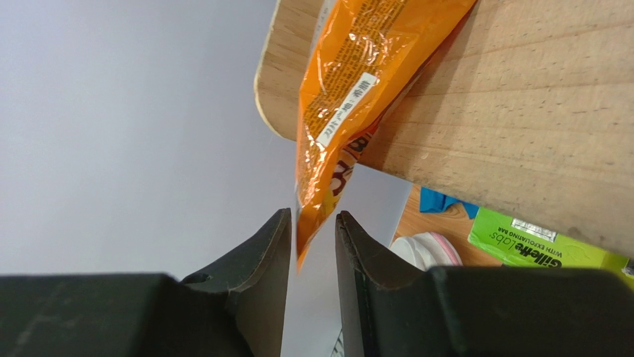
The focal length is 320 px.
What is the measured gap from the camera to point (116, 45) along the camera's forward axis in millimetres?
548

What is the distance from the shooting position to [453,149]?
109 millimetres

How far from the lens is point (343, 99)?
129 mm

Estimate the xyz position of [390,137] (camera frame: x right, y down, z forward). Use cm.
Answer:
(3.5, -1.8, 14.5)

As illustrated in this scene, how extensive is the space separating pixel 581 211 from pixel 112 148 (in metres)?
0.678

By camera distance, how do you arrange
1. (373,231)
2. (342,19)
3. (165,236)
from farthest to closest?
(373,231) → (165,236) → (342,19)

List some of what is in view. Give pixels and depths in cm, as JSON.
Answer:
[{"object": "shelf", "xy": [513, 119], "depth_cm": 9.1}, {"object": "orange blister pack", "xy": [357, 67], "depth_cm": 12.6}]

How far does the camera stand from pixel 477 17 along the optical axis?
113 millimetres

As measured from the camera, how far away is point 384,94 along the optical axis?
0.126 metres

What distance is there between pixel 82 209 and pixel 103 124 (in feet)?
0.556

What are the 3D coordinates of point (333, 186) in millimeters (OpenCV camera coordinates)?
(8, 4, 134)

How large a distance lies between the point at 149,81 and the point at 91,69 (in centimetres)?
9.2

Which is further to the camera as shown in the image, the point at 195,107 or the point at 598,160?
the point at 195,107

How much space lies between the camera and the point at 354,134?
0.133m

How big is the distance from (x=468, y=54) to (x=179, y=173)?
24.39 inches

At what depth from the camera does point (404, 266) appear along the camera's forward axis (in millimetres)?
80

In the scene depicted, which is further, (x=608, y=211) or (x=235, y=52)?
(x=235, y=52)

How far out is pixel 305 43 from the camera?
201mm
